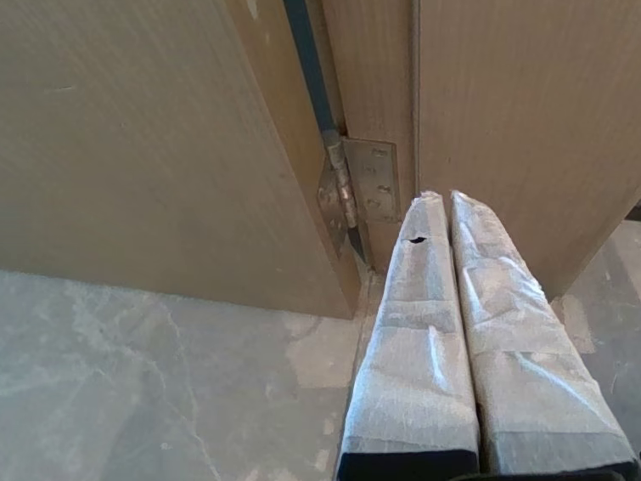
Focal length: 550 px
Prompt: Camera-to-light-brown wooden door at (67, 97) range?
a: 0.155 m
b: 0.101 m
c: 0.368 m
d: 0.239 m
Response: c

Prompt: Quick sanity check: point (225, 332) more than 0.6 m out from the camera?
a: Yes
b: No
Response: a

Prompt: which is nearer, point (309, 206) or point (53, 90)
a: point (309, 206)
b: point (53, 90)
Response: b

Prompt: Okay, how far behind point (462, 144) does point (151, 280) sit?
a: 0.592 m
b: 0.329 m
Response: b

